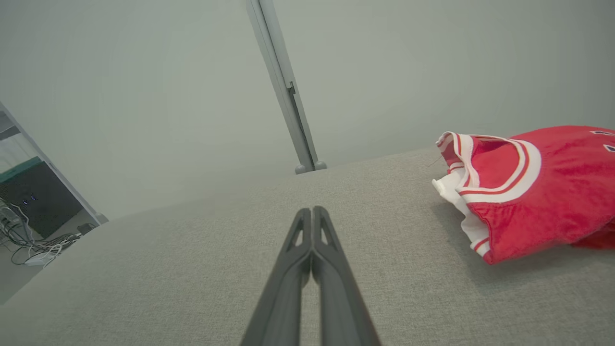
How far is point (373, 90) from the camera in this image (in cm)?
67.5

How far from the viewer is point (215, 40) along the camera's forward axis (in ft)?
2.184

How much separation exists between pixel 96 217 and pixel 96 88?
0.591 meters

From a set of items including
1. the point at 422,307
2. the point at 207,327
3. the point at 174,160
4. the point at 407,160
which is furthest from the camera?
the point at 174,160

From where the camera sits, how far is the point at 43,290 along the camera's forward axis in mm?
411

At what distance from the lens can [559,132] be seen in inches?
9.20

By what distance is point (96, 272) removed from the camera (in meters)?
0.396

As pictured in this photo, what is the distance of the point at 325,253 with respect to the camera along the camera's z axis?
0.254 feet

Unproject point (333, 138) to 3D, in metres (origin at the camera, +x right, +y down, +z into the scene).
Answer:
(0.093, -0.166, 0.770)

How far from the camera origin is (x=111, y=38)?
2.258ft

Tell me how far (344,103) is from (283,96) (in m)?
0.187

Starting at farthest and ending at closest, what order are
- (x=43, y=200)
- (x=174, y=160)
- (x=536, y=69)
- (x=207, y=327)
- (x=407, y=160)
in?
(x=43, y=200) → (x=174, y=160) → (x=536, y=69) → (x=407, y=160) → (x=207, y=327)

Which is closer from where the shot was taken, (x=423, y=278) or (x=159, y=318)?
(x=423, y=278)

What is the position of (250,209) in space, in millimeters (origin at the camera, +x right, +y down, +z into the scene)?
(-95, 36, 412)

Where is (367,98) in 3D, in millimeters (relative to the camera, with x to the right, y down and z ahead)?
(186, -264, 690)

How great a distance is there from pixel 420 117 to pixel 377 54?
22.1cm

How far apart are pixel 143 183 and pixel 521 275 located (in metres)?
1.142

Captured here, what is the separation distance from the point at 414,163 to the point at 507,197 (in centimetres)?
20.2

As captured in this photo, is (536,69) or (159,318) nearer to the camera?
(159,318)

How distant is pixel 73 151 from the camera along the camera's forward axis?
907 millimetres

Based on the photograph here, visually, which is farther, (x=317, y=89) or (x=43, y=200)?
(x=43, y=200)

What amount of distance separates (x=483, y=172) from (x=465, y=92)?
0.543m

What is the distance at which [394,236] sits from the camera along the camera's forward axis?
26.9 centimetres
